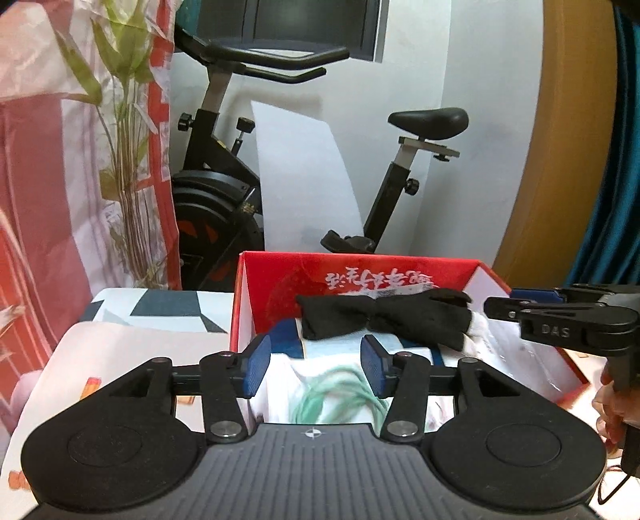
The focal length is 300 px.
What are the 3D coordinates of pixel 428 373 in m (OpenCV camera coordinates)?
(0.037, 0.034, 0.089)

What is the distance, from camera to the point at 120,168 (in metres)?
0.440

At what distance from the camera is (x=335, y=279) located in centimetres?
33.7

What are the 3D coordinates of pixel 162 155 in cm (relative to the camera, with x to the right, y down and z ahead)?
(-36.1, -27.3, 60.9)

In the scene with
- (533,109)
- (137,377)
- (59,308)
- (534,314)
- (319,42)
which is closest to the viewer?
(137,377)

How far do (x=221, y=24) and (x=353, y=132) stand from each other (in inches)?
29.45

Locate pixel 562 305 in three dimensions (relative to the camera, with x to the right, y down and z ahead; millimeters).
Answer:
(171, 25, 152)

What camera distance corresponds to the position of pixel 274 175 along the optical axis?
2.553 ft

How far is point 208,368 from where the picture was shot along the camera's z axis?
3.57 inches

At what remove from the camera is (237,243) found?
2.912 ft

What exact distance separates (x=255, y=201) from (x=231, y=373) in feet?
2.611

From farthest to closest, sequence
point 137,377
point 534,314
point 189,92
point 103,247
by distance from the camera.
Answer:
point 189,92 → point 103,247 → point 534,314 → point 137,377

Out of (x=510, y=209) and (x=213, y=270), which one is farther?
(x=213, y=270)

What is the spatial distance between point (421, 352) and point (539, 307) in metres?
0.117

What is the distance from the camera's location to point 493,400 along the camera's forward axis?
0.063m

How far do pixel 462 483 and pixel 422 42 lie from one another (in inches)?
51.12

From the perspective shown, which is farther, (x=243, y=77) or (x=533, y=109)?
(x=243, y=77)

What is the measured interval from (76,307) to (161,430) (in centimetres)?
43.9

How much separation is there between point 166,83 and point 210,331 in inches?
23.06

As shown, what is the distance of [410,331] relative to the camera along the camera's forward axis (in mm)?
266

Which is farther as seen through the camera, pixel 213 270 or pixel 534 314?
pixel 213 270

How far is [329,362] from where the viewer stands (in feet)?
0.752

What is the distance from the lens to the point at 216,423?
6.1cm
